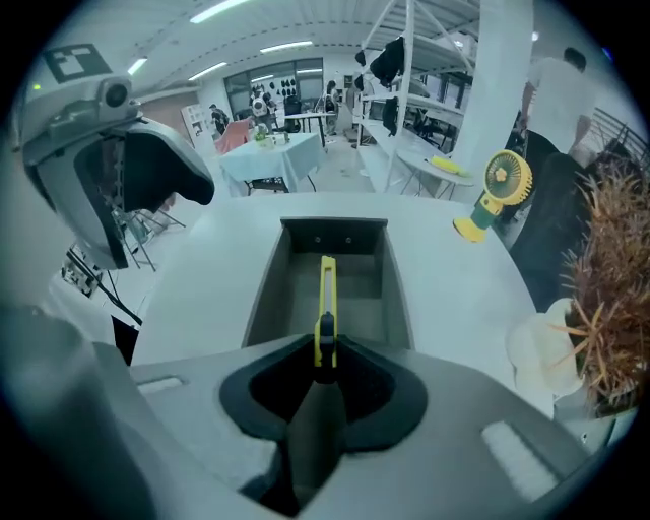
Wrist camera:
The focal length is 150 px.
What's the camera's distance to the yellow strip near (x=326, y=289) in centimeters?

12.2 cm

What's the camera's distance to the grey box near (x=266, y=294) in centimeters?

11.7 cm

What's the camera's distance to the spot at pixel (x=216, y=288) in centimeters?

16.5 cm

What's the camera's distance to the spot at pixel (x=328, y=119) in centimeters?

332.6 cm

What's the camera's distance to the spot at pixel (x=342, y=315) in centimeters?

13.9 cm

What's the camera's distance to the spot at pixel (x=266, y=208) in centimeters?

26.2 cm

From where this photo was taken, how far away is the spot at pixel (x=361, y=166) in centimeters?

220.0 cm

